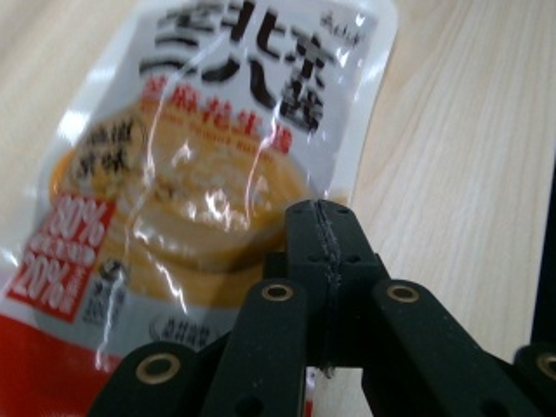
Which is at less depth: the spot at (x=219, y=63) or the spot at (x=56, y=393)?
spot at (x=56, y=393)
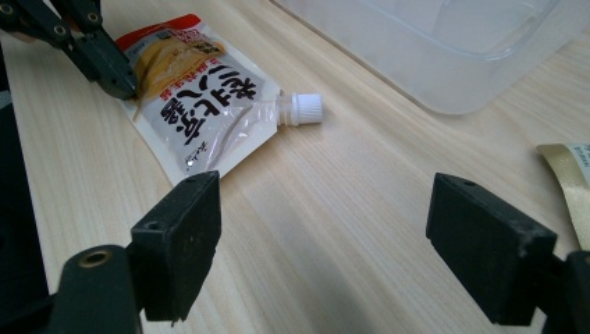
Which is at less depth: the pouch at (x=202, y=105) or the spot at (x=29, y=116)?
pouch at (x=202, y=105)
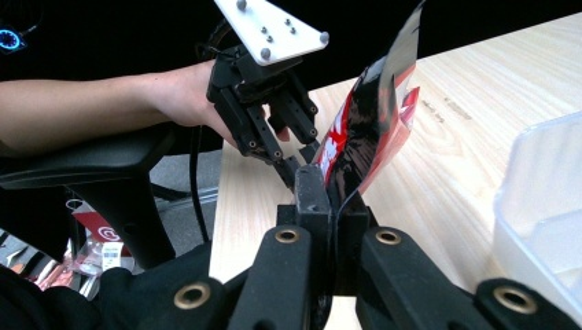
Which is at less depth: the packet at (x=374, y=127) or the spot at (x=214, y=90)?
packet at (x=374, y=127)
